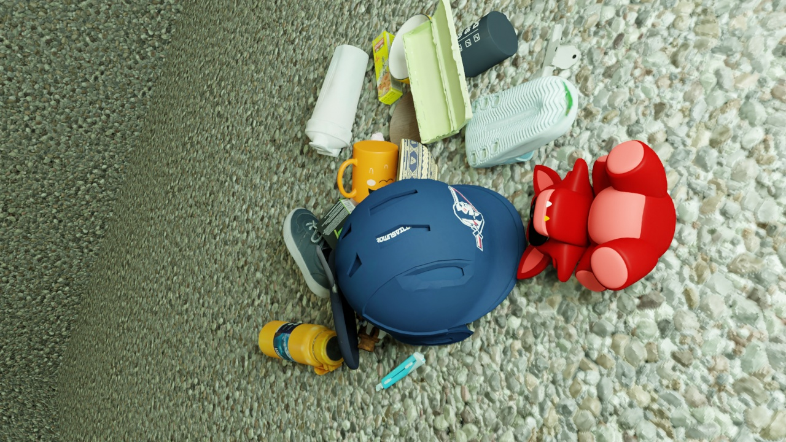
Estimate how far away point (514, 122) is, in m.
0.730
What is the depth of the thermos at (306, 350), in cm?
109.1
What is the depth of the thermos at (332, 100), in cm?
116.0
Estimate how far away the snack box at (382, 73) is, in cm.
109.2
